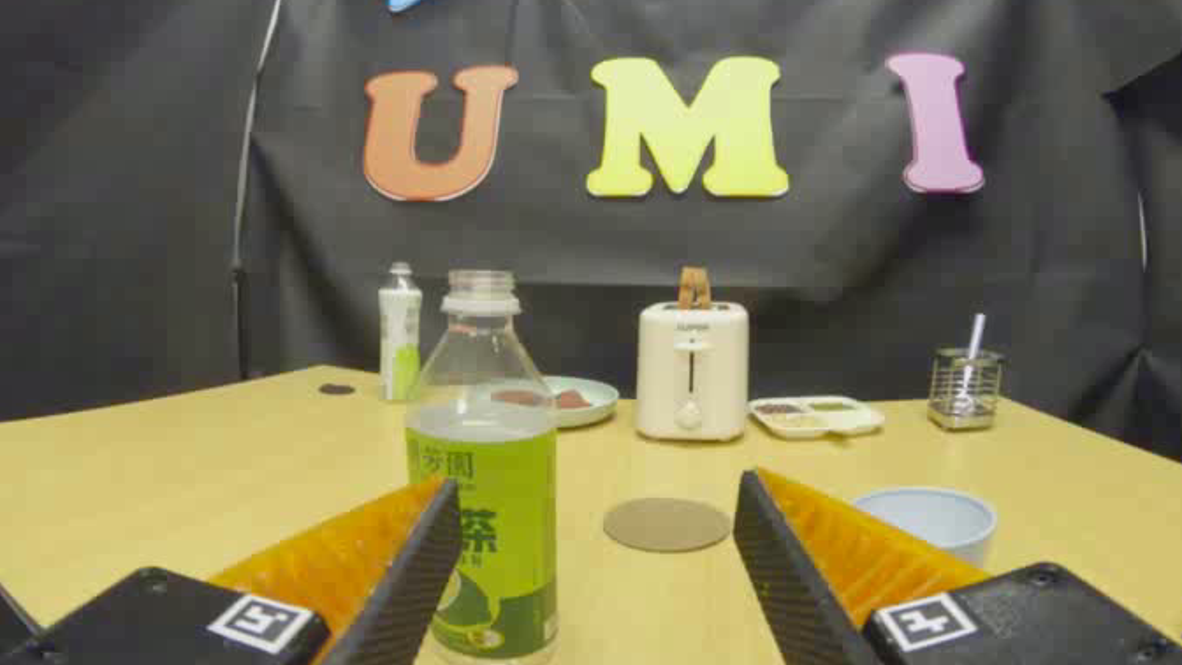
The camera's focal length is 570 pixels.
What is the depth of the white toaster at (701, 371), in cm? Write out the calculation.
True size ~ 11.7 cm
Opposite edges: (638, 370), (747, 372)
Apparent size = sqrt((747 - 638)**2 + (372 - 370)**2) = 109 px
Depth = focal length * true size / apparent size = 570 * 11.7 / 109 = 61.2 cm
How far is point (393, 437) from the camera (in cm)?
53.8
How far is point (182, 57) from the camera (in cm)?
77.3
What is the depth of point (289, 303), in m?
0.938
